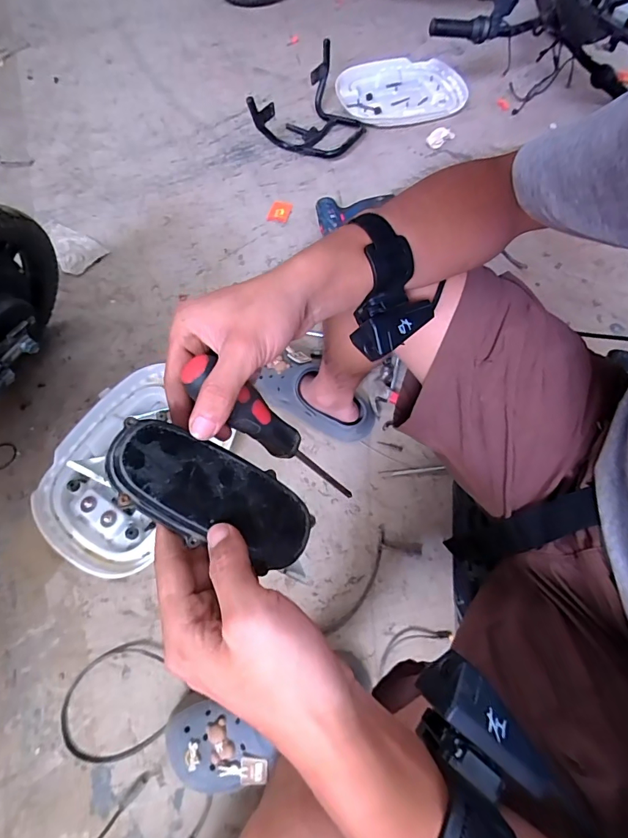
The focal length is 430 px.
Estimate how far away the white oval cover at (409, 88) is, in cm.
129.6
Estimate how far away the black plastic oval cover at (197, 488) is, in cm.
25.0
